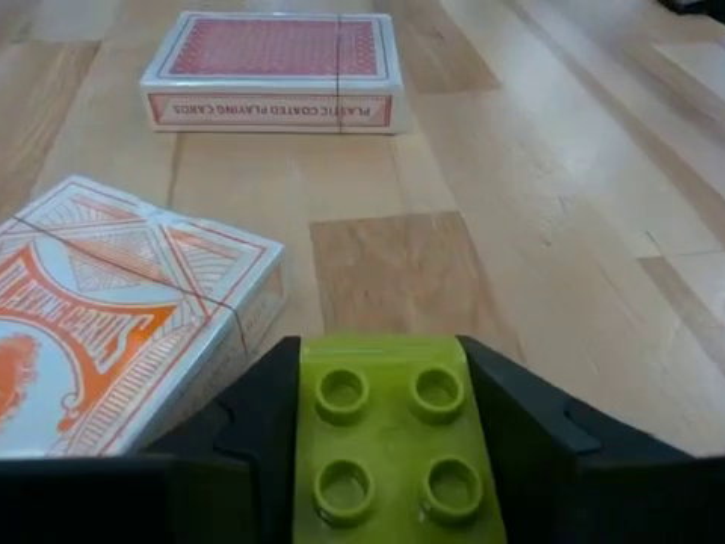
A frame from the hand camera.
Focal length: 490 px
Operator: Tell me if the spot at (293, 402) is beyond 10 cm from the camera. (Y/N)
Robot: N
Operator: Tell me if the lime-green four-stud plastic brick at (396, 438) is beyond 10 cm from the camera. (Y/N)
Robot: N
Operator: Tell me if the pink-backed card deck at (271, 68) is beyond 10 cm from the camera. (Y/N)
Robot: Y
